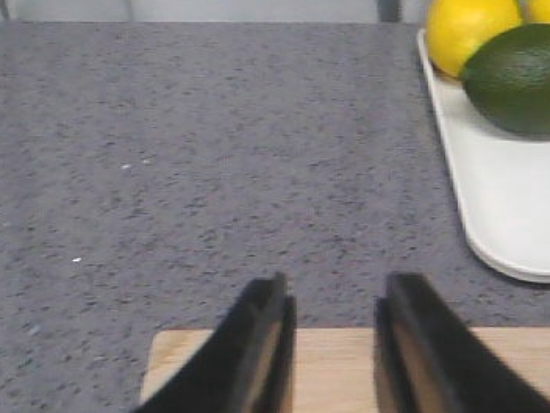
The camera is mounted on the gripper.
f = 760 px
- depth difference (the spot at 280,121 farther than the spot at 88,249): 8.7cm
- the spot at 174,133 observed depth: 47.4cm
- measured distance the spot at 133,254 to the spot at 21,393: 8.7cm
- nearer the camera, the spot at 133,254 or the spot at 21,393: the spot at 21,393
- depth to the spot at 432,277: 37.5cm
